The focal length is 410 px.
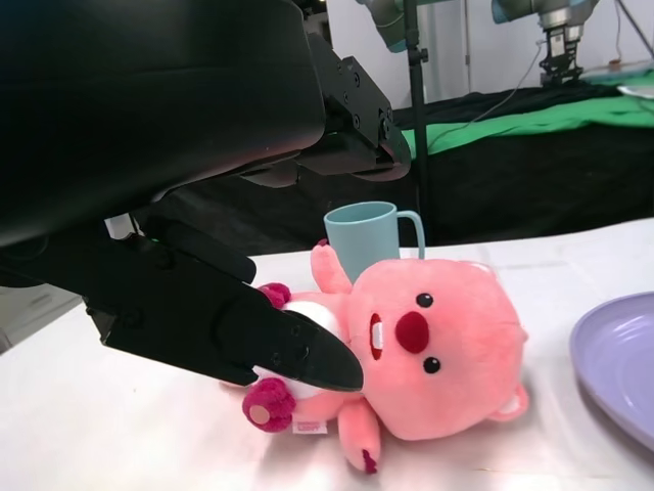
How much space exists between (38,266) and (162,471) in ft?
0.791

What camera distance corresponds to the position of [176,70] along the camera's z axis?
0.201 ft

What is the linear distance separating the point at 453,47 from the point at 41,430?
6.755 feet

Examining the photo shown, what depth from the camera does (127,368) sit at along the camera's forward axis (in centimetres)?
37.5

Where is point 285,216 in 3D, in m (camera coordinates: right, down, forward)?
(-0.117, -0.073, 1.011)

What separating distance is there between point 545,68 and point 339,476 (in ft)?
4.182

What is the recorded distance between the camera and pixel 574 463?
226 millimetres

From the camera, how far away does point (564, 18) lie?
3.497 feet

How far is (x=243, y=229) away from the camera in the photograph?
105.3 cm

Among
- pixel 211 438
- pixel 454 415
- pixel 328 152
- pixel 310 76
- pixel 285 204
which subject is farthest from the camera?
pixel 285 204

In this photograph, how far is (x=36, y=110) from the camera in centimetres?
5.0

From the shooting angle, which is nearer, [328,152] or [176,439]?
[328,152]

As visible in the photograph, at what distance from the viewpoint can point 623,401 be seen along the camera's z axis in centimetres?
25.2

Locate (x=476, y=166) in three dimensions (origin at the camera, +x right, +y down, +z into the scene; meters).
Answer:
(0.296, -0.163, 0.833)

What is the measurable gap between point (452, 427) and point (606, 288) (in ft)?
0.891

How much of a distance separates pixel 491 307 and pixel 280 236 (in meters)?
0.836

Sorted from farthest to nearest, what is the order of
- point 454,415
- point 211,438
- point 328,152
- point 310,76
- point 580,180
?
point 580,180 > point 211,438 > point 454,415 > point 328,152 > point 310,76

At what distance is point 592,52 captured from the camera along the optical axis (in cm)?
175.7

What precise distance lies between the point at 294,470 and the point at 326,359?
0.164 metres

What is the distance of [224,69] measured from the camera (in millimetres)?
68

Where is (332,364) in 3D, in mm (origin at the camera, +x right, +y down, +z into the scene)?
(0, 36, 122)

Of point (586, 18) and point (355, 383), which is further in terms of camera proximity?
point (586, 18)

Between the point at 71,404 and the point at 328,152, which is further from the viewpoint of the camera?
the point at 71,404
